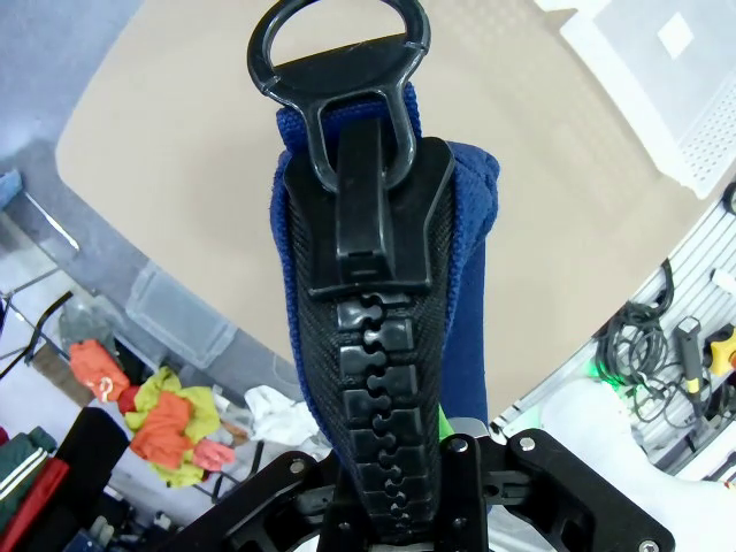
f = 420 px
Operator: Less than 60 cm from the camera: is that where point [628, 148] is? Reply YES or NO.
Robot: YES.
Operator: When you look at this picture and think about how far things are from the camera, which would you say is nearer, point [621, 236] or point [23, 331]?
Robot: Point [621, 236].
Operator: Which is the far one, point [202, 445] or point [574, 189]?
Robot: Point [202, 445].
